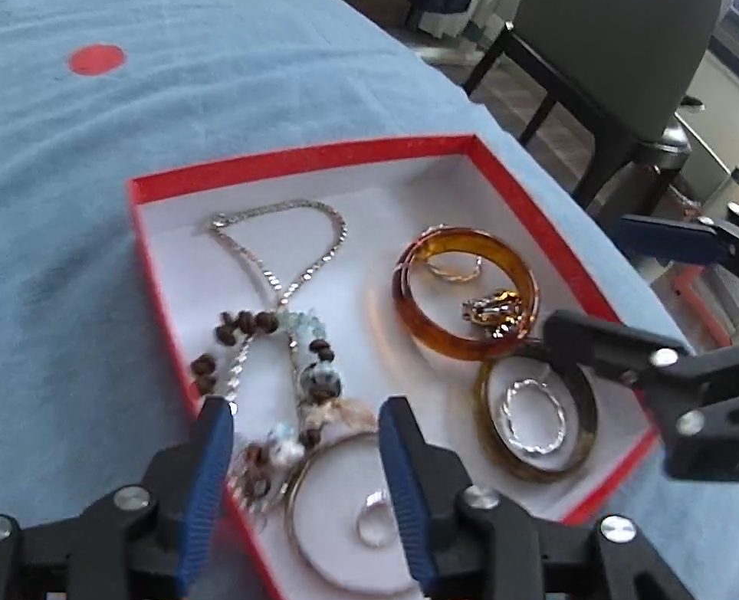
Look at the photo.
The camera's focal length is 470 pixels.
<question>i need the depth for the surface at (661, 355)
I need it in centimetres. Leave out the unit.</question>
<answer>12.9</answer>
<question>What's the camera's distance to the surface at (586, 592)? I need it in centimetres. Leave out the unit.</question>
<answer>6.2</answer>
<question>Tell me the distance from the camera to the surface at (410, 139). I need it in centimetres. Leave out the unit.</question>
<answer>25.1</answer>
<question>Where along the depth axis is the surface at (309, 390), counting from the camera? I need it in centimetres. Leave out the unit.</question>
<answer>18.8</answer>
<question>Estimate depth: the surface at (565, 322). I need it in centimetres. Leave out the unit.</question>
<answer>15.4</answer>
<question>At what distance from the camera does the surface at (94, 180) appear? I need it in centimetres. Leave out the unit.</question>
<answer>21.1</answer>
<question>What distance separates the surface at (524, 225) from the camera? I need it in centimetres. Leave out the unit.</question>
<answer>26.2</answer>
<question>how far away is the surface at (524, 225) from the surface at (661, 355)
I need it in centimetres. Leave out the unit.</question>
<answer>14.6</answer>
